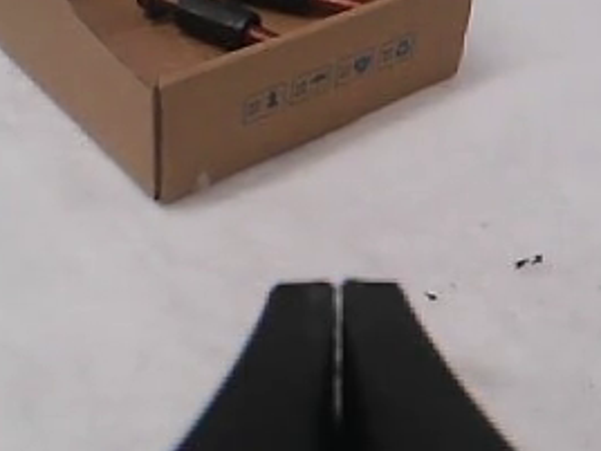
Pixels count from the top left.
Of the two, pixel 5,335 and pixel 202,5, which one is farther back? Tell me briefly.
The more distant is pixel 202,5.
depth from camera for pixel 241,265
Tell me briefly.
362mm.
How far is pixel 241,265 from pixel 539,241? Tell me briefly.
Around 102mm.
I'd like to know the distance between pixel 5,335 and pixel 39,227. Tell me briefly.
Best guess: 46mm.
